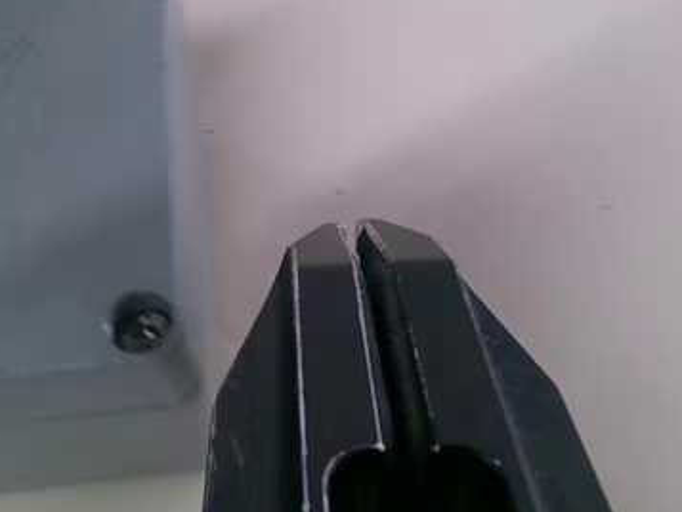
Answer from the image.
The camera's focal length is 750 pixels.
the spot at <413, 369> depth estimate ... 67 millimetres.
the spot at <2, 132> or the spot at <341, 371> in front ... The spot at <341, 371>.
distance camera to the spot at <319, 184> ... 152 millimetres.
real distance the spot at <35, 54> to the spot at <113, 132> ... 20 millimetres.
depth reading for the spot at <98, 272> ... 89 millimetres.
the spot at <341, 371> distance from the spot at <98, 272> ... 37 millimetres.
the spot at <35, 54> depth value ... 107 millimetres.
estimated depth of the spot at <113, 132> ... 100 millimetres.
